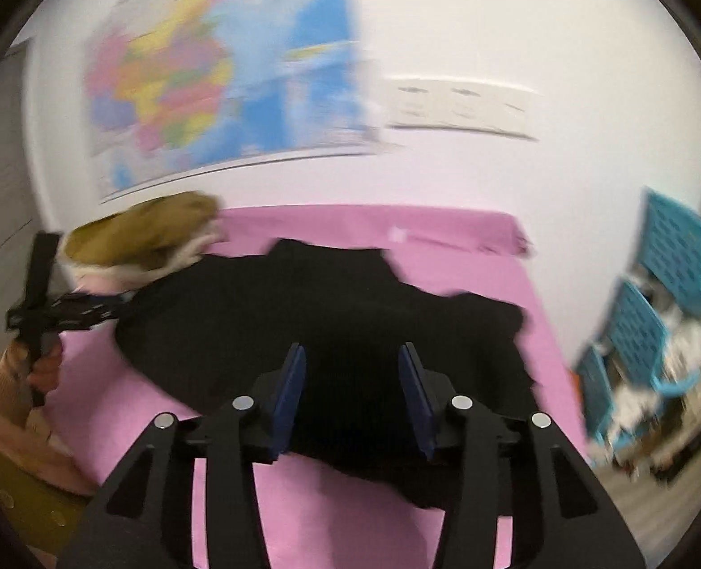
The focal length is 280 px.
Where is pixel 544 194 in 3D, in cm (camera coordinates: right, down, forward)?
(37.2, -17.1, 41.3)

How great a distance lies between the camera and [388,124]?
417 millimetres

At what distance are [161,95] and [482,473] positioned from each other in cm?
78.5

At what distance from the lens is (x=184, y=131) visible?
0.477 meters

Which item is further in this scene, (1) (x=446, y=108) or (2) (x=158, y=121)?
(2) (x=158, y=121)

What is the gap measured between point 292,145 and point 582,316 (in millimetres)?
791

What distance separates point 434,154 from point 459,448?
0.475m

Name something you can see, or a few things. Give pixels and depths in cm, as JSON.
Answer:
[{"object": "pink sheet", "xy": [460, 271], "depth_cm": 37.1}]

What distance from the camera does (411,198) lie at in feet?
1.608

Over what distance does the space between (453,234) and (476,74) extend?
304mm

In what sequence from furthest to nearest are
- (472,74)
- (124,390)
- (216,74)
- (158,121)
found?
(158,121)
(216,74)
(472,74)
(124,390)

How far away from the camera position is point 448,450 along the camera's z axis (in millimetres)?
63

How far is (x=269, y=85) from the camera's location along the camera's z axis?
1.317 ft

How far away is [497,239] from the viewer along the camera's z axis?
46.3 centimetres

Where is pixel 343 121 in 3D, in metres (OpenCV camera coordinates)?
(-0.012, -0.288, 0.429)

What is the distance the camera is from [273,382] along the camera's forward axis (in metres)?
0.091

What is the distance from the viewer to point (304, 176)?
1.665 feet

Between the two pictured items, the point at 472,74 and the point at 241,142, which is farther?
the point at 241,142
